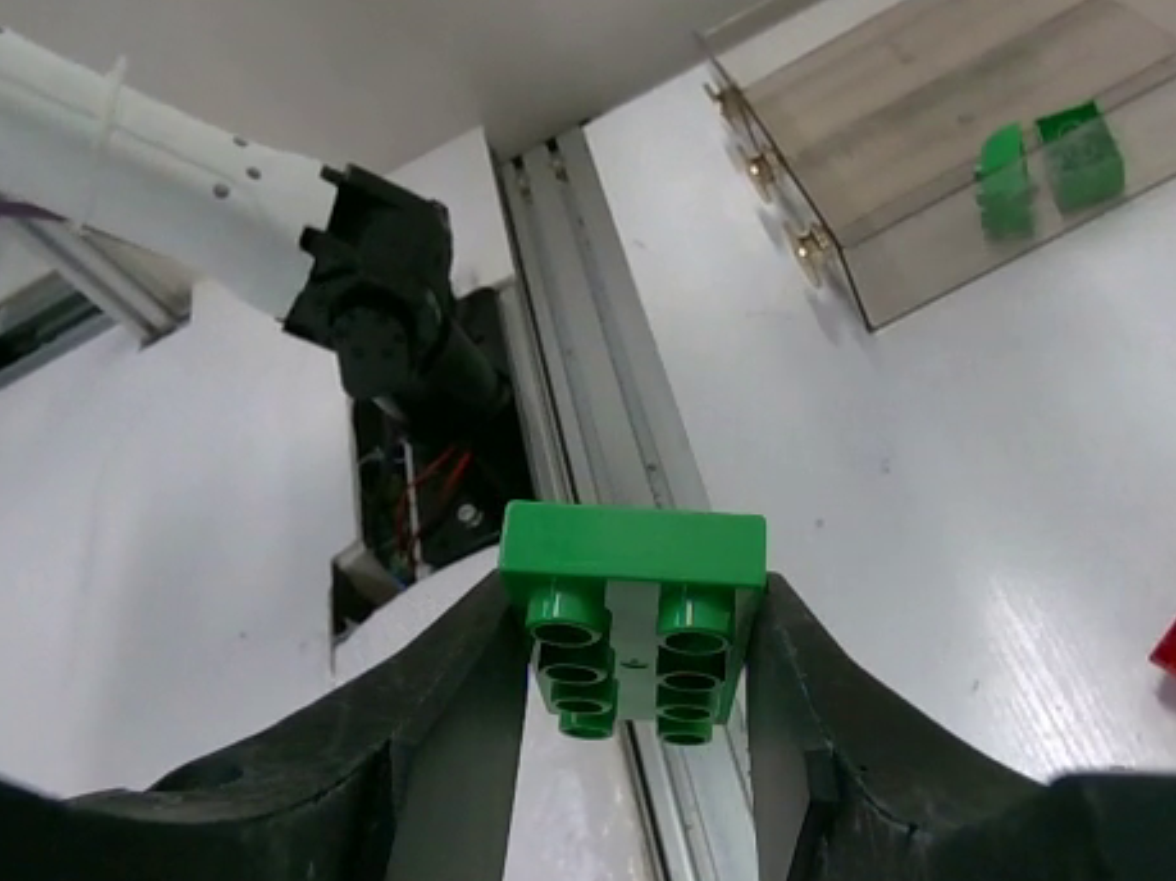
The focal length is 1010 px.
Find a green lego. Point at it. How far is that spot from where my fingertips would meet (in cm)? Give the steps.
Where the fingertips would meet: at (635, 595), depth ≈ 14.9 cm
Green lego: at (1082, 154), depth ≈ 46.3 cm
Forward = object depth − fingertip depth = 46.3 − 14.9 = 31.4 cm
Right of the fingertips ≈ 19.4 cm
Down from the fingertips ≈ -16.3 cm
Distance = √(forward² + right² + down²) = √(31.4² + 19.4² + (-16.3)²) = 40.3 cm
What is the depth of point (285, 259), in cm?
45.6
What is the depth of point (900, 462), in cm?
45.9
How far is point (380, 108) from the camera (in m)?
0.74
